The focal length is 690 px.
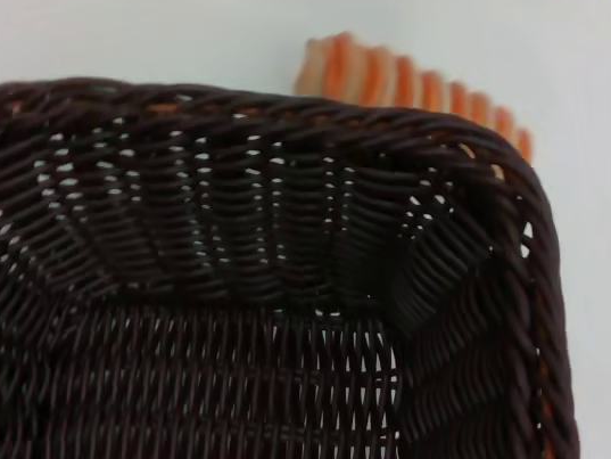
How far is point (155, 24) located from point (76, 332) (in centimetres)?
19.1

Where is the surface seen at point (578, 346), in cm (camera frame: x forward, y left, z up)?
(42.4, -16.8, -7.2)

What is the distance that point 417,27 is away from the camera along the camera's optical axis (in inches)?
18.52

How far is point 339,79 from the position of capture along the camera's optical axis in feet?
1.196

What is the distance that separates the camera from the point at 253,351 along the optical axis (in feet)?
1.144

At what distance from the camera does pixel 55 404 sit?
32.3 centimetres

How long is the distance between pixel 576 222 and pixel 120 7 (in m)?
0.322

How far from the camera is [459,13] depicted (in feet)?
1.610

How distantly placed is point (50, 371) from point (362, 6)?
0.298 m

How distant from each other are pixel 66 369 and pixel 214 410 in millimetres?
73

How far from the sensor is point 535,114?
488mm

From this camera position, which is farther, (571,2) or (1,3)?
(571,2)

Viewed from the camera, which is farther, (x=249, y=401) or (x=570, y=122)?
(x=570, y=122)

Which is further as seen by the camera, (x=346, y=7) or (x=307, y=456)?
(x=346, y=7)

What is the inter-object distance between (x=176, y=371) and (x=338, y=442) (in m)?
0.086

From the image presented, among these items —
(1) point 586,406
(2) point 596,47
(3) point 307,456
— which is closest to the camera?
(3) point 307,456

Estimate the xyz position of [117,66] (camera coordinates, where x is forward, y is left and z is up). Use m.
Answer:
(0.399, 0.107, 0.093)

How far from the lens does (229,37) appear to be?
43.5 centimetres

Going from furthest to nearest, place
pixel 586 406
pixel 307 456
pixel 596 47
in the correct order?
pixel 596 47 → pixel 586 406 → pixel 307 456

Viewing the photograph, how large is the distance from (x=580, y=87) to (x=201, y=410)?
37.1 centimetres

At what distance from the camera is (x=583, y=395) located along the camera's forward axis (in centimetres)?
41.2

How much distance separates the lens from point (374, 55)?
1.225ft

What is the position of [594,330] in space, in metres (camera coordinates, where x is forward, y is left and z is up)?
(0.435, -0.182, -0.064)
